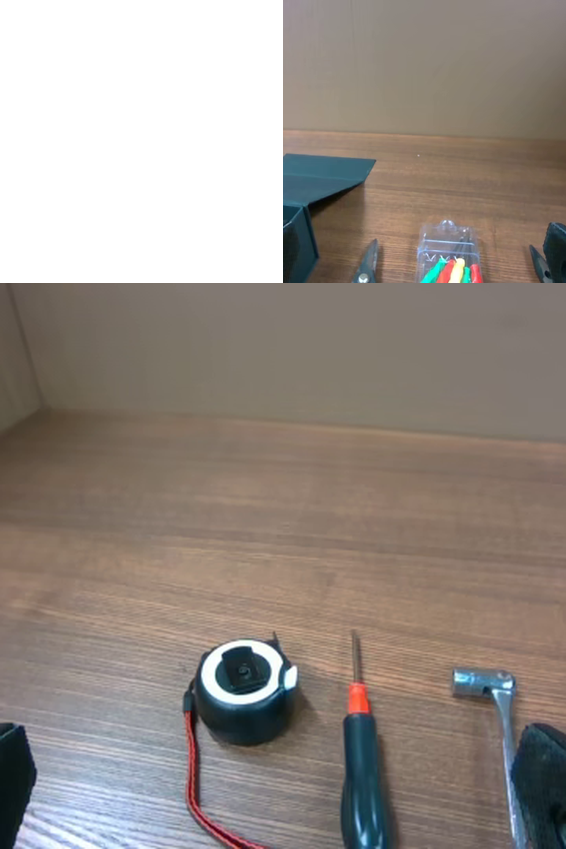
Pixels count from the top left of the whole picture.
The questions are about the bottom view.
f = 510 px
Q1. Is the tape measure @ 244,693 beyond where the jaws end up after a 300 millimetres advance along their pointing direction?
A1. no

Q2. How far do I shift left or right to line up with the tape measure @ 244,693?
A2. 17 millimetres to the left

